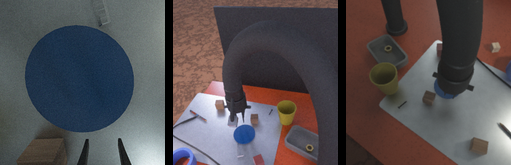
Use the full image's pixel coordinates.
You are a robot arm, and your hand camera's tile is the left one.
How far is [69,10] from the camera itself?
0.113 meters

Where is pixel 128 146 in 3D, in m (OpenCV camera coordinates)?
(0.048, 0.067, 0.132)

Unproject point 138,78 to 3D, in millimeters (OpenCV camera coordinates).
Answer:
(49, -3, 116)

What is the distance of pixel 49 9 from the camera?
0.115 m

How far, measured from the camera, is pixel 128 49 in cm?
11.2

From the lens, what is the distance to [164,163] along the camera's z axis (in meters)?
0.130

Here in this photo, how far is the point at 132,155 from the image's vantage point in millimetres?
133

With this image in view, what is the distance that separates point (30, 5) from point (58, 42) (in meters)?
0.032

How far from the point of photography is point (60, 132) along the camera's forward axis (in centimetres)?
13.8

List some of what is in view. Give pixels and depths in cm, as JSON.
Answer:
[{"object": "coaster", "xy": [79, 78], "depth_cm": 11.9}, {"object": "cube", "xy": [43, 163], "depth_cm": 11.1}]

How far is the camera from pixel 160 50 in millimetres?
109

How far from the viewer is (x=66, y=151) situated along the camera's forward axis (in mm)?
143
